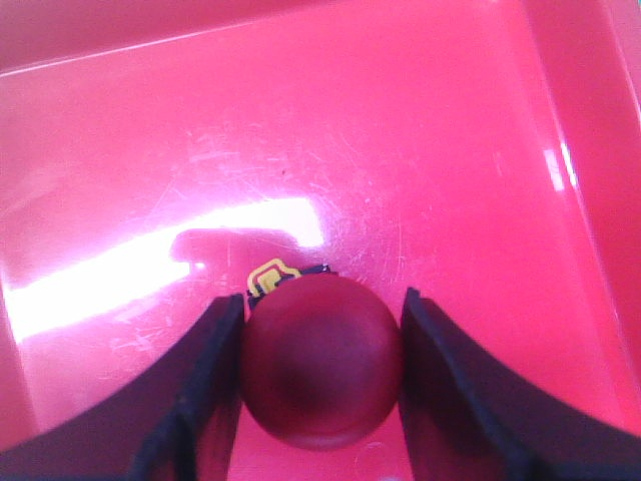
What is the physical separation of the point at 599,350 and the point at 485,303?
0.05 meters

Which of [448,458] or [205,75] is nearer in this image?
[448,458]

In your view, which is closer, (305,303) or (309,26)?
(305,303)

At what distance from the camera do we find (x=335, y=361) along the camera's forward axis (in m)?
0.10

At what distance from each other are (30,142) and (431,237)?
0.15m

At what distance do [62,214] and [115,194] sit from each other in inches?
0.73

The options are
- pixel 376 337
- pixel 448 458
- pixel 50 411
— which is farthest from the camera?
pixel 50 411

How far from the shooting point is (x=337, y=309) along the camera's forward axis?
4.10 inches

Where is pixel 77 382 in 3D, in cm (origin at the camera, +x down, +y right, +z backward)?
(5.5, -8.1, -16.5)

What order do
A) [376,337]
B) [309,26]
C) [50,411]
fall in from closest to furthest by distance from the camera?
[376,337] < [50,411] < [309,26]

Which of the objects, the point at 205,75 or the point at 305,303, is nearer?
the point at 305,303

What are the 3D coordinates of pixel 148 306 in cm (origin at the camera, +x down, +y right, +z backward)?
(3.0, -6.0, -17.0)

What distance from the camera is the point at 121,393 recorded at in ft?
0.25

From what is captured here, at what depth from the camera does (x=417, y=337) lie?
10.1 centimetres

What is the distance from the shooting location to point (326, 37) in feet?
0.61

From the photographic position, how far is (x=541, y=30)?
195 mm

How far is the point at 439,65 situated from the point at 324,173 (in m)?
0.06

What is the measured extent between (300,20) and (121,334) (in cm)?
13.0

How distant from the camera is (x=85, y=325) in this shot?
0.549 ft

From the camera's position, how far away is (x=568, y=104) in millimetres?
191

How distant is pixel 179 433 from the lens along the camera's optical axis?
6.9 cm

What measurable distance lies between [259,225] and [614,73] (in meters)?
0.14

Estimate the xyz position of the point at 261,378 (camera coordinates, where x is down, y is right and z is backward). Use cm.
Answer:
(3.3, -1.2, -10.2)
